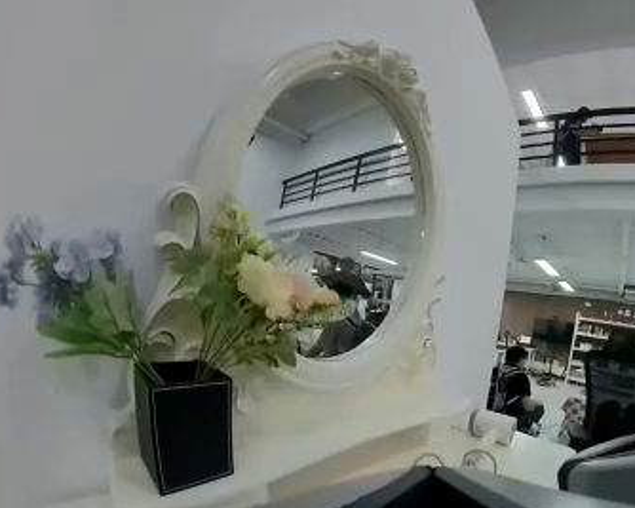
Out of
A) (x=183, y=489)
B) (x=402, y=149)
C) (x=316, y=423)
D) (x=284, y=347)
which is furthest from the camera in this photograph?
(x=402, y=149)

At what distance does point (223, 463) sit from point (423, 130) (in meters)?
0.74

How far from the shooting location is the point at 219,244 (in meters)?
0.36

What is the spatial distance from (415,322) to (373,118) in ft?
1.60

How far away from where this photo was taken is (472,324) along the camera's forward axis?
2.806 feet

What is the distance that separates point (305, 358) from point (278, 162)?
12.98 inches

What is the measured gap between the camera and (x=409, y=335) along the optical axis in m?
0.64

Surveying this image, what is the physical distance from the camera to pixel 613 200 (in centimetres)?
187.9

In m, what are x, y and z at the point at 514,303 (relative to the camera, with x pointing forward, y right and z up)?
(4.361, 3.551, -0.785)

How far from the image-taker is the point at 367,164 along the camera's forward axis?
25.49 inches

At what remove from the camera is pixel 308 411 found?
48.1 centimetres

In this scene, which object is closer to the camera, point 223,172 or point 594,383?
point 223,172

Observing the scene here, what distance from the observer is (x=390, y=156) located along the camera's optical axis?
0.69 metres

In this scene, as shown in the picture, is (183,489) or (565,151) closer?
(183,489)

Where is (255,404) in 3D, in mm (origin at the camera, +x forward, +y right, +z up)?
(435, -111, -229)

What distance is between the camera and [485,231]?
91.6 centimetres

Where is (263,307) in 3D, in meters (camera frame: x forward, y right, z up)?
(0.341, -0.063, -0.059)

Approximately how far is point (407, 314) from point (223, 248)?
466mm

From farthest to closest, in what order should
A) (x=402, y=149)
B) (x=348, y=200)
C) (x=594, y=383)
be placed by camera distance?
(x=594, y=383)
(x=402, y=149)
(x=348, y=200)

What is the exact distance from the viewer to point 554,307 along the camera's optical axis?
387.0cm

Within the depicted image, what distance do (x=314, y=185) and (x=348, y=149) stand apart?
12.4 centimetres

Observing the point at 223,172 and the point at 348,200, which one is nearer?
the point at 223,172

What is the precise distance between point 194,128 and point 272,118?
121 millimetres
